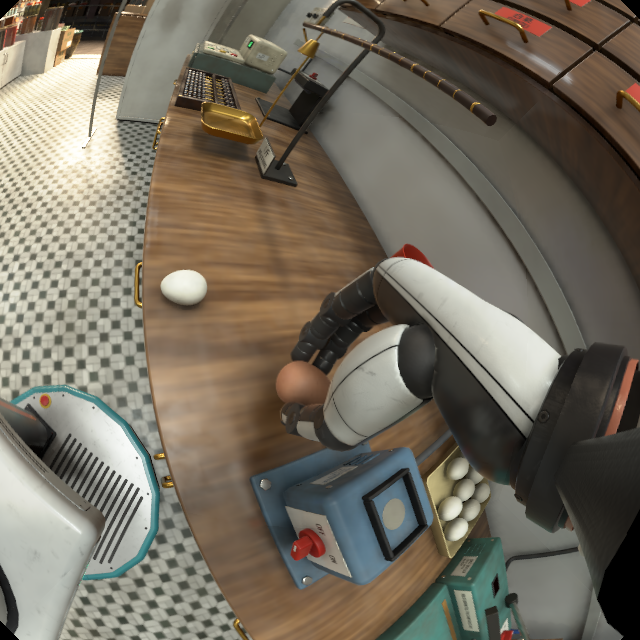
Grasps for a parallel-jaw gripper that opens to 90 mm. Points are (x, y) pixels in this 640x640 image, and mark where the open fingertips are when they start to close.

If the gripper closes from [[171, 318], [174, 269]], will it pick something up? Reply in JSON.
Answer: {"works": true}

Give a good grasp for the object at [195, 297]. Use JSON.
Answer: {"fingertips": [[153, 287], [210, 297]]}

